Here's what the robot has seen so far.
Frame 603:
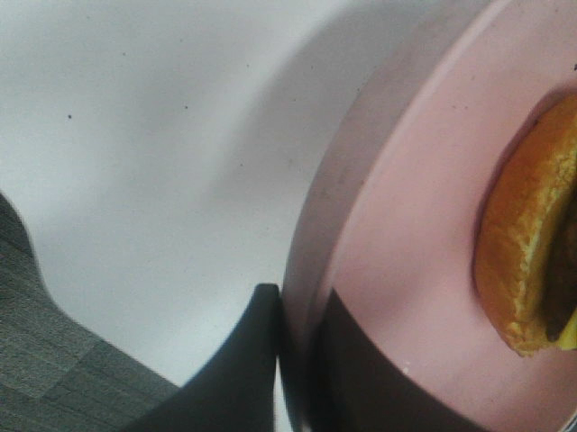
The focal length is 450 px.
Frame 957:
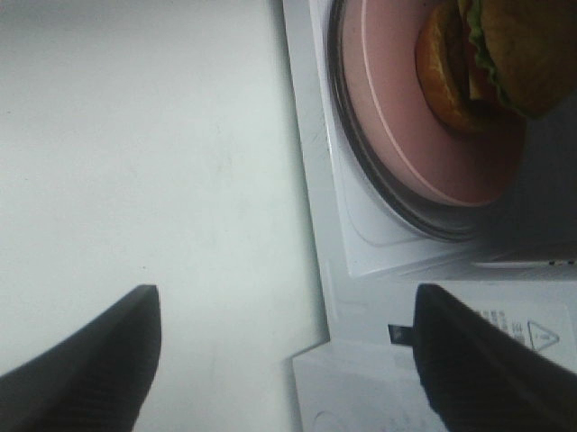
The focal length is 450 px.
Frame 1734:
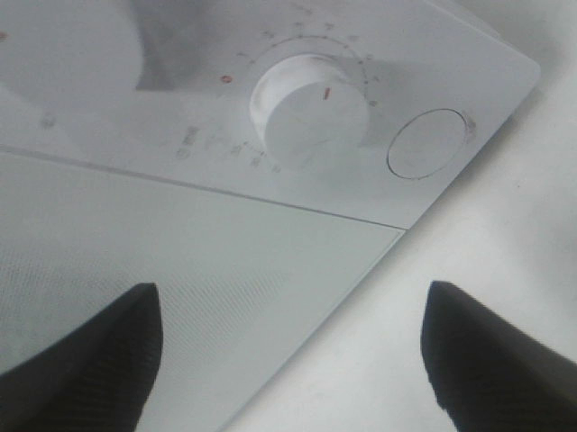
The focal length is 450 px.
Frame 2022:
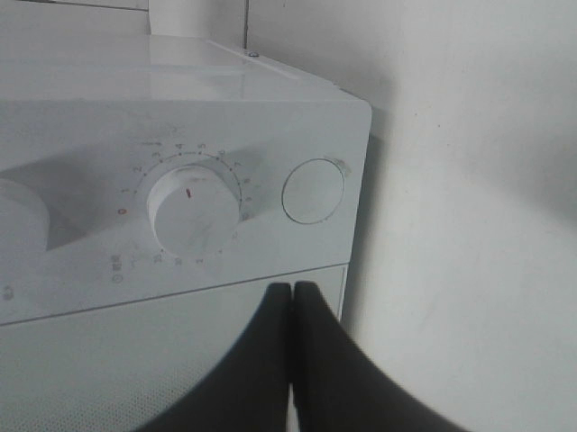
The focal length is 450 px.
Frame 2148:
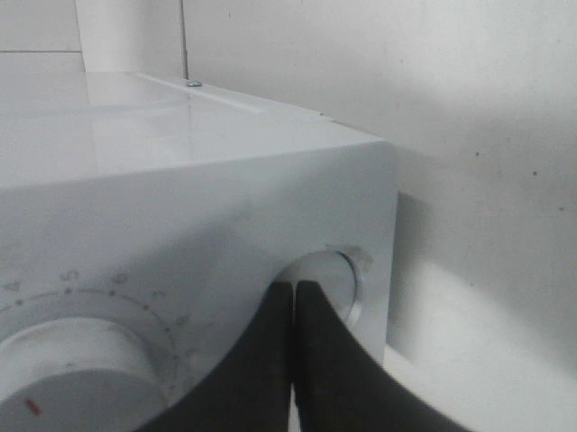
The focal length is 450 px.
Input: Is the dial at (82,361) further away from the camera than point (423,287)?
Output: No
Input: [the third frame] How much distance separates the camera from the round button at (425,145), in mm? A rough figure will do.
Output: Depth: 186 mm.
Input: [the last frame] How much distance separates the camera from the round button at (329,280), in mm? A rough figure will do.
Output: It's roughly 123 mm from the lens.
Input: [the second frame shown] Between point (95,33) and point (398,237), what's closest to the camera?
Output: The closer one is point (95,33).
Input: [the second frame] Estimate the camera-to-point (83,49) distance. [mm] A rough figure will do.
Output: I'd estimate 255 mm.
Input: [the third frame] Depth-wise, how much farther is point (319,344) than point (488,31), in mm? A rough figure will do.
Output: Point (319,344) sits 125 mm further back.
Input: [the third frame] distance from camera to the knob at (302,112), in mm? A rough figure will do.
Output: Roughly 138 mm from the viewpoint.
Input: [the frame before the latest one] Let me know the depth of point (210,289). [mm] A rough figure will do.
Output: I'd estimate 224 mm.
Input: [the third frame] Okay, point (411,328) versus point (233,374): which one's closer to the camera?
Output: Pretty sure it's point (411,328).
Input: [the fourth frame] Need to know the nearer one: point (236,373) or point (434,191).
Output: The nearer one is point (236,373).
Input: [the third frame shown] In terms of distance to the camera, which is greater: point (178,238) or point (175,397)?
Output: That would be point (175,397).
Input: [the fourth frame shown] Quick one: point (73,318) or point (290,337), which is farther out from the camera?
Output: The farther one is point (73,318).
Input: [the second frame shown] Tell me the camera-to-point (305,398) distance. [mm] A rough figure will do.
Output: That's 280 mm.
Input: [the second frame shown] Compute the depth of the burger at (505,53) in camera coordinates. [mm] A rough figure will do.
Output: That's 297 mm.
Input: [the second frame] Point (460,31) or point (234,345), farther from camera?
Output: That's point (460,31).
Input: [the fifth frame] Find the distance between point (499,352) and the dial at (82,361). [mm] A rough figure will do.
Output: My estimate is 108 mm.
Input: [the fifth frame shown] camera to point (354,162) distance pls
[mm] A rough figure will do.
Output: Maybe 117 mm.
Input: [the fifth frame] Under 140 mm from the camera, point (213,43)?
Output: No
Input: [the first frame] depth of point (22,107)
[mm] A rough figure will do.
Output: The depth is 152 mm.
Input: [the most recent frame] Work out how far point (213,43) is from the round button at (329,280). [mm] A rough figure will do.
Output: It's about 206 mm.
